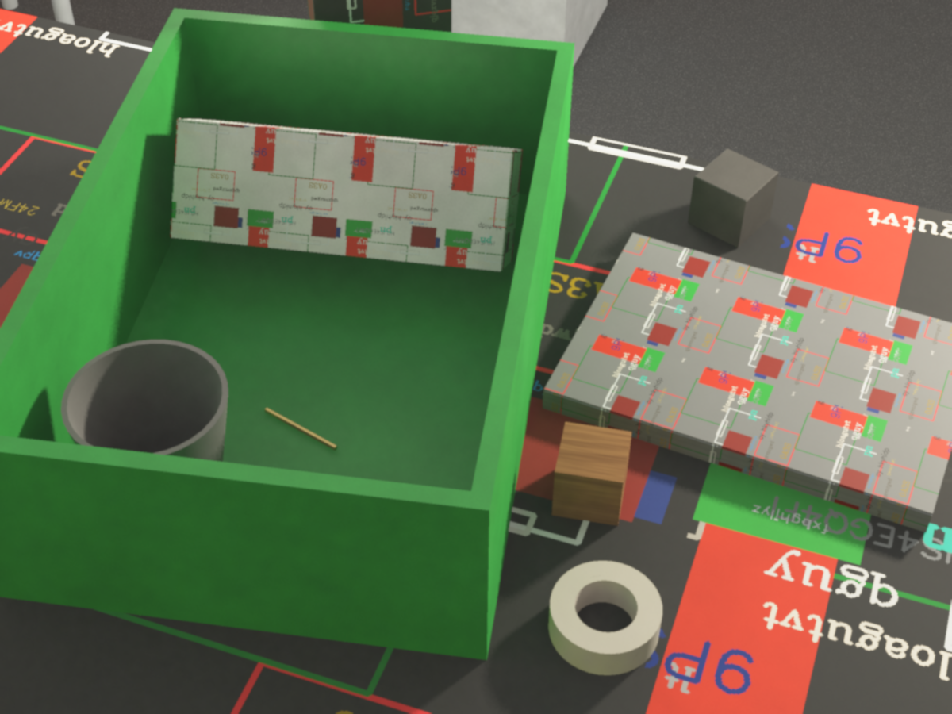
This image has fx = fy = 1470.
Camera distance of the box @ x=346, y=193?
Its depth is about 89.1 cm.

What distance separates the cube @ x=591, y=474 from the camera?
About 78.5 cm from the camera.

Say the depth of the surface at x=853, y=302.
Roughly 91.2 cm from the viewpoint.

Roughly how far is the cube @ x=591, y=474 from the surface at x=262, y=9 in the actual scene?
roughly 214.2 cm

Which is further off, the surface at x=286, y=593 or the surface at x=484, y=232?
The surface at x=484, y=232, it's more distant.

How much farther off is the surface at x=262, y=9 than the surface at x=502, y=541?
It's 198.6 cm deeper.

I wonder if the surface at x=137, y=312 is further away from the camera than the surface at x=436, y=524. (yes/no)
yes

